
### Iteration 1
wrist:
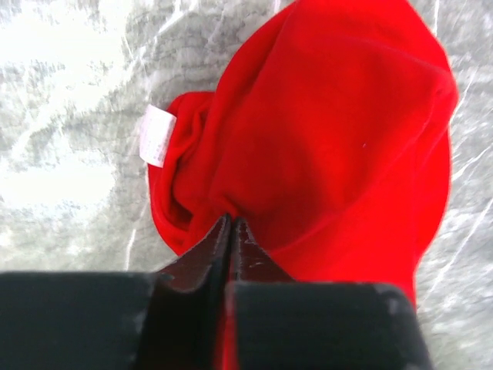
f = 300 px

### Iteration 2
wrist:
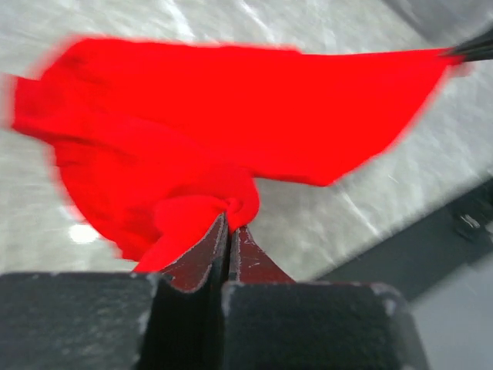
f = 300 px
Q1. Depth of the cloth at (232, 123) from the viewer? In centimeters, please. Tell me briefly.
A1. About 41.0 cm from the camera.

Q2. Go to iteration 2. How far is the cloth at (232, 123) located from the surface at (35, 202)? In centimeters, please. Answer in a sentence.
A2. It's about 29.1 cm.

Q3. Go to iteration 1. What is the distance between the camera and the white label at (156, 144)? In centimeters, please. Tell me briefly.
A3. 16.2 cm from the camera.

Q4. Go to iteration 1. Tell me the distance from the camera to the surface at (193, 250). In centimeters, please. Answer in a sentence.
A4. The camera is 9.8 cm from the surface at (193, 250).

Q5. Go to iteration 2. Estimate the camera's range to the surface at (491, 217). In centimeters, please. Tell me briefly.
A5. 52.6 cm or so.

